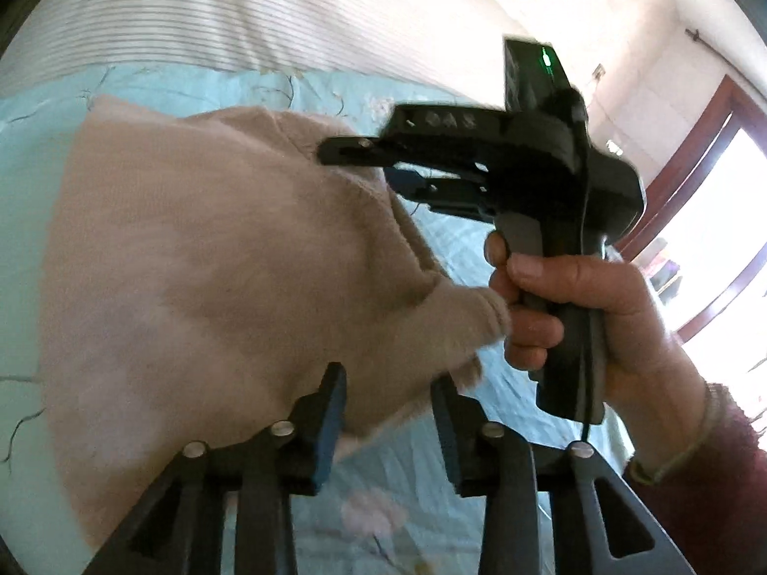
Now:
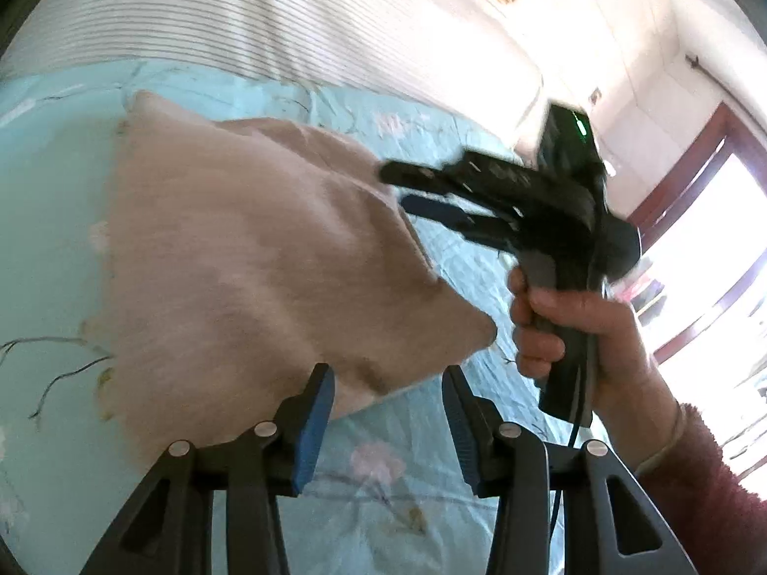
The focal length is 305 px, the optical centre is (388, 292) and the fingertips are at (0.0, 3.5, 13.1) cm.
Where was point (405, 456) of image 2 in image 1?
[408, 503]
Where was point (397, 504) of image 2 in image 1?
[399, 558]
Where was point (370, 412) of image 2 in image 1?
[363, 455]
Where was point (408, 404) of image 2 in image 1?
[411, 441]
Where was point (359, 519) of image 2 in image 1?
out of view
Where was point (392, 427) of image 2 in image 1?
[391, 469]
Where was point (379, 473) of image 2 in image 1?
[377, 524]
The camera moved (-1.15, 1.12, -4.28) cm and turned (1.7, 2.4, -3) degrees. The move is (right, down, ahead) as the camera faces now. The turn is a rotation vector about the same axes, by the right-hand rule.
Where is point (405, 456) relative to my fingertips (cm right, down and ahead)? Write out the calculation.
In image 1: (408, 503)
Lens distortion: too large to triangulate
Depth by eye ≈ 16.9 cm
Right of the camera ≈ 1.1 cm
Down from the camera ≈ 10.2 cm
From the fingertips = (right, down, depth) - fingertips = (1.1, 10.2, 16.9) - (0.0, 3.5, 13.1) = (1.1, 6.7, 3.8) cm
Between the fingers? no
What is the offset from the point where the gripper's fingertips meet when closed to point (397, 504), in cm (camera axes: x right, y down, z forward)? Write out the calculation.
In image 1: (399, 558)
Lens distortion: too large to triangulate
Depth by eye ≈ 14.7 cm
Right of the camera ≈ 0.5 cm
Down from the camera ≈ 12.4 cm
From the fingertips = (right, down, depth) - fingertips = (0.5, 12.4, 14.7) - (0.0, 3.5, 13.1) = (0.5, 8.9, 1.6) cm
Between the fingers? no
